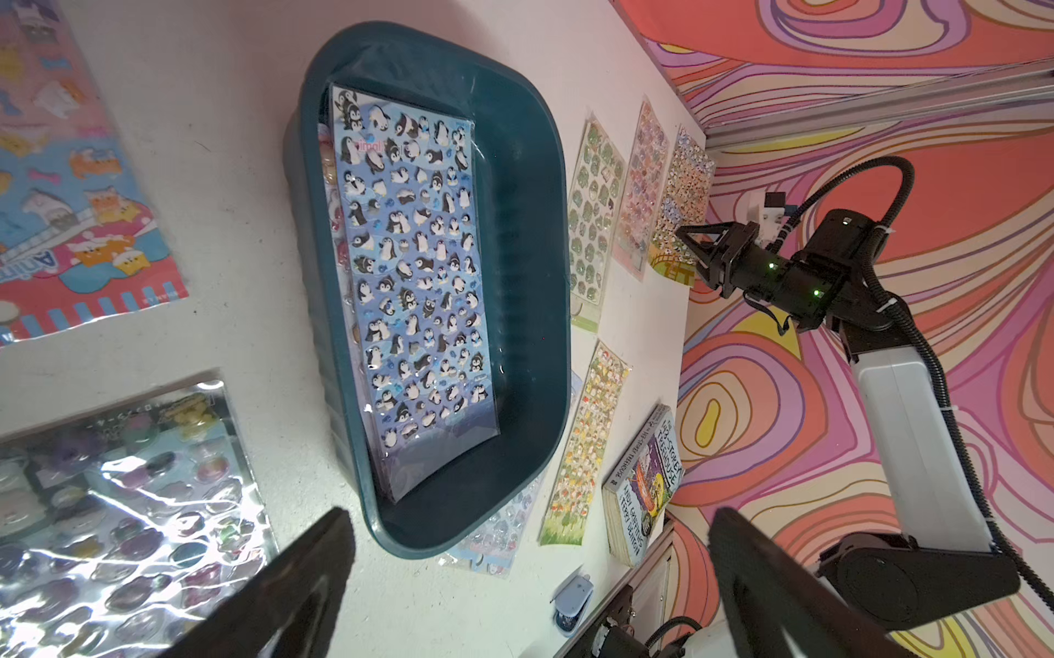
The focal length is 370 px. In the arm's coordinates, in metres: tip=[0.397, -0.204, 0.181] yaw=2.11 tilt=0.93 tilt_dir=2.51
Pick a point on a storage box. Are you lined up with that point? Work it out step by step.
Storage box: pixel (530, 239)
Where the gripper would land if it went straight down: (346, 425)
Offset right in the picture ≈ 0.151 m
Offset up in the picture ≈ 0.081 m
Picture right, in the arm's axes = (cos(yaw), sin(yaw)) = (cos(2.11), sin(2.11)) = (-0.513, 0.858)
Picture up, in the arm's axes = (-sin(yaw), cos(yaw)) = (-0.858, -0.513)
Move = offset right × picture right + offset up × picture up = 0.151 × (-0.513, 0.858) + 0.081 × (-0.858, -0.513) = (-0.147, 0.088) m
New position = tip + move = (0.397, -0.204) + (-0.147, 0.088) = (0.250, -0.116) m
Distance to move = √((-0.147)² + 0.088²) = 0.171 m
Lined up (within 0.02 m)? 0.171 ≥ 0.02, so no
